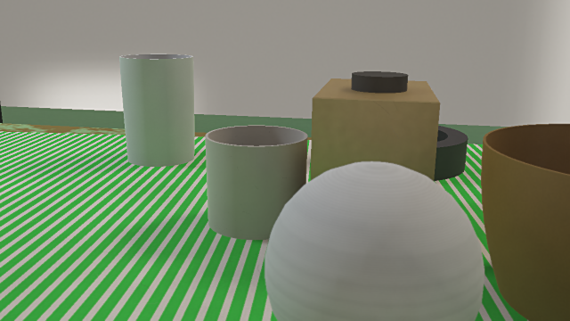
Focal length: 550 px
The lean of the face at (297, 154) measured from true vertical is 0 degrees.
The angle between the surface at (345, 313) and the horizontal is 90 degrees.
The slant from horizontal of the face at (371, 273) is 63 degrees.
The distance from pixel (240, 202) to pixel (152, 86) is 160 mm.
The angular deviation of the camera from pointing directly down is 75 degrees.
